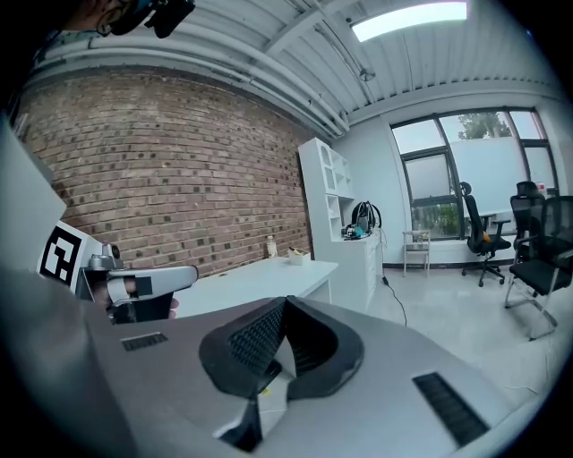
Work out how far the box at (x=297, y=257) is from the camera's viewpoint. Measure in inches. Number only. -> 31.6
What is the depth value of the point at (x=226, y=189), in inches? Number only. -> 36.4
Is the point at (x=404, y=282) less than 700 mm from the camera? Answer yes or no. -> no
